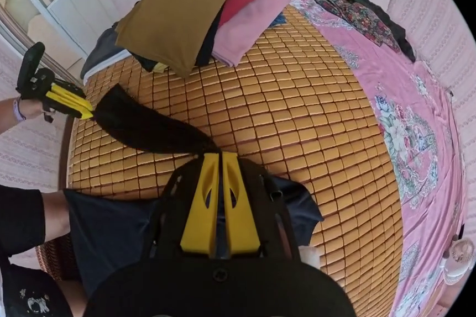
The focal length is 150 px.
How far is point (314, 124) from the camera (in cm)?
25.4
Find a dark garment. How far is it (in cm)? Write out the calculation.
Location: (131, 123)
Edge pixels: (144, 151), (164, 115)
Size in the image = √((164 − 144)² + (151 − 115)²) = 41 px
Actual size ≈ 7.5 cm
Distance = focal length × actual size / size in the image = 150 × 7.5 / 41 = 27.4 cm
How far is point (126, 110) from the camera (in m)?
0.29
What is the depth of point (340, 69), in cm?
28.1
